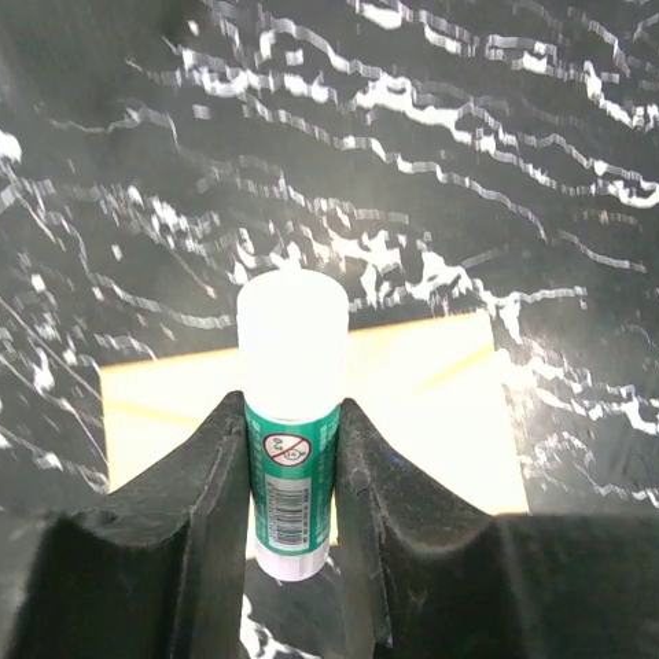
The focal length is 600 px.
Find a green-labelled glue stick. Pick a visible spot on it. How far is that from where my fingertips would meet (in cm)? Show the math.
Where the fingertips would meet: pixel (292, 406), depth ≈ 14.9 cm
Green-labelled glue stick: pixel (290, 360), depth ≈ 10.5 cm
Ahead = object depth − fingertip depth = 10.5 − 14.9 = -4.4 cm
Right of the fingertips ≈ 0.0 cm
Down from the fingertips ≈ -1.3 cm
Total distance = √(ahead² + right² + down²) = √((-4.4)² + 0.0² + (-1.3)²) = 4.6 cm
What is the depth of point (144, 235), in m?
0.351
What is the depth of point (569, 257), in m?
0.348
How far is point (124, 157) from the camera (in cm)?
36.1
